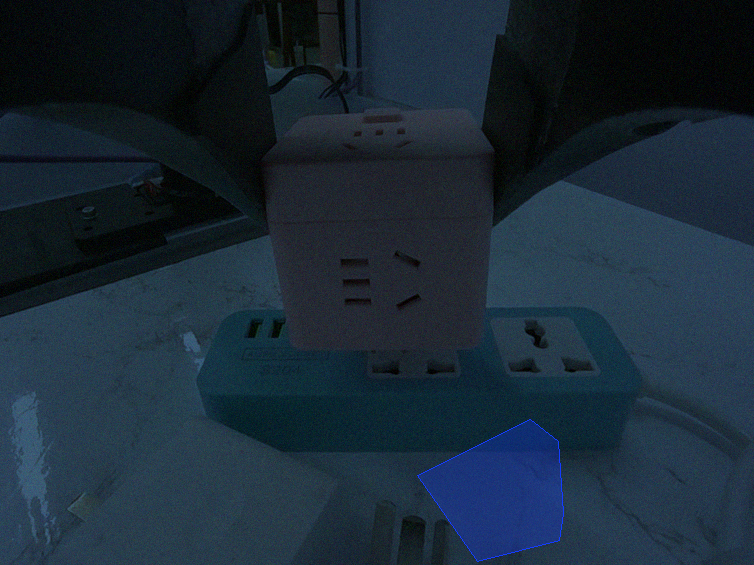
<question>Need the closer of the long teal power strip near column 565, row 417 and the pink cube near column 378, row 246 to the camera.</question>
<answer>The pink cube</answer>
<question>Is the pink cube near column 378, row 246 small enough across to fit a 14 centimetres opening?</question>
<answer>Yes</answer>
